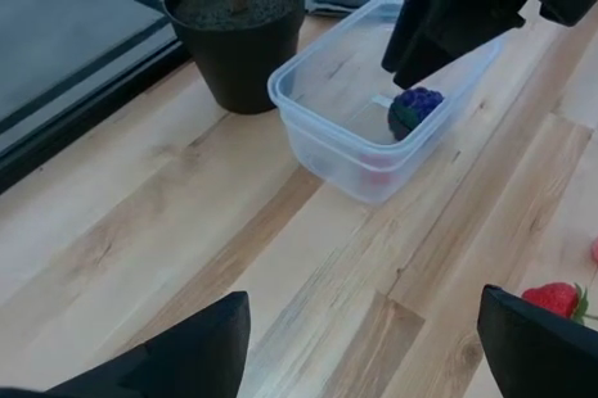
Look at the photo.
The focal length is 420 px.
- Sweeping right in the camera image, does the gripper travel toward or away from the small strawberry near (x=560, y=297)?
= toward
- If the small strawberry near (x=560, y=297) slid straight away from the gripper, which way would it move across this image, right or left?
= right
